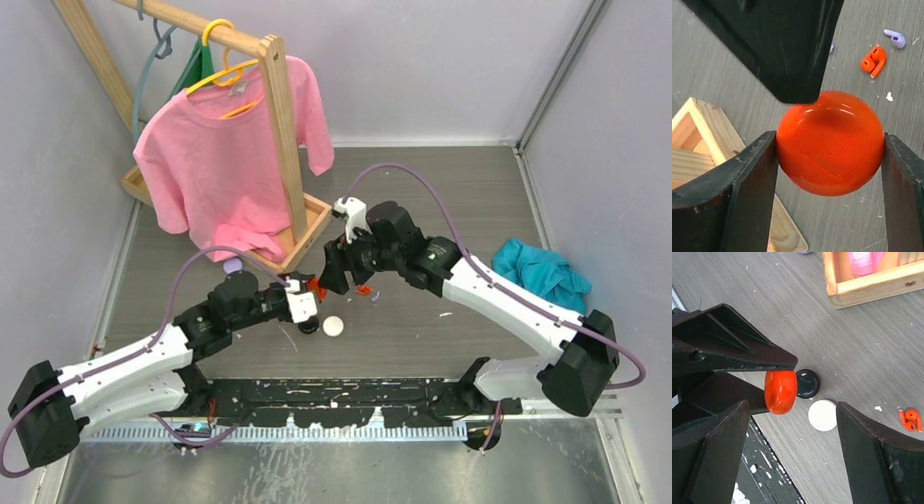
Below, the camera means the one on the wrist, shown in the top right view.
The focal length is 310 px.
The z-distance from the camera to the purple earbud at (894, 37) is 31.9 centimeters.
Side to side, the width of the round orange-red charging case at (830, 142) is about 4.5 centimeters.
